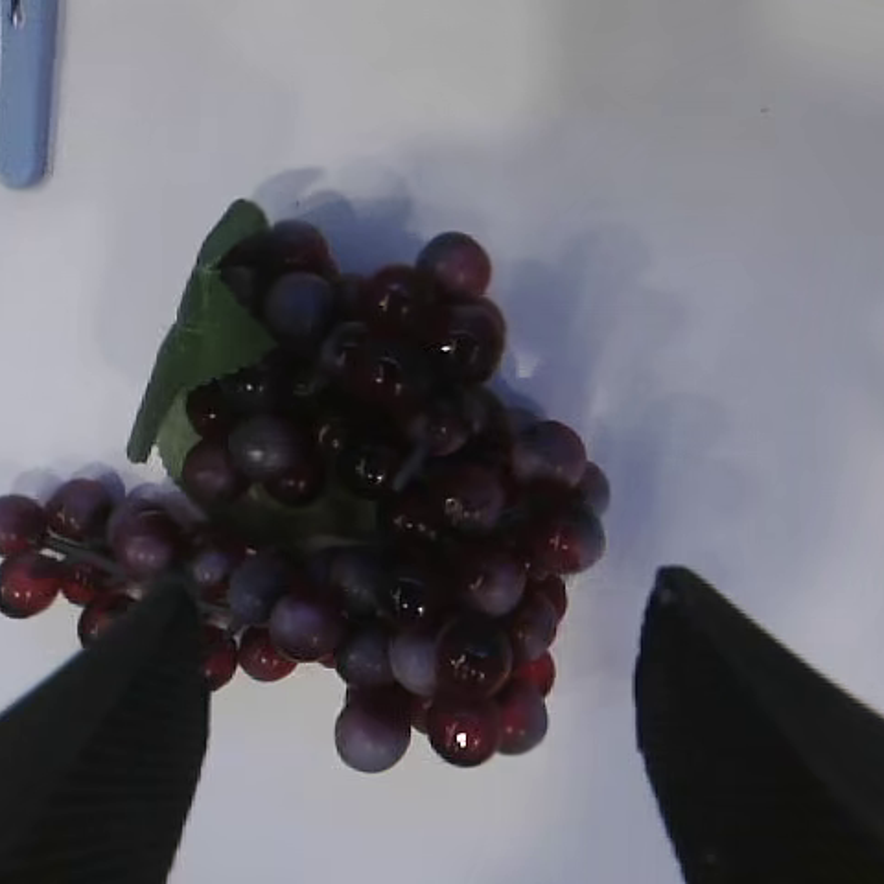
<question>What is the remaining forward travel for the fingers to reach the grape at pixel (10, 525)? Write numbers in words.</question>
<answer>Thirteen centimetres</answer>
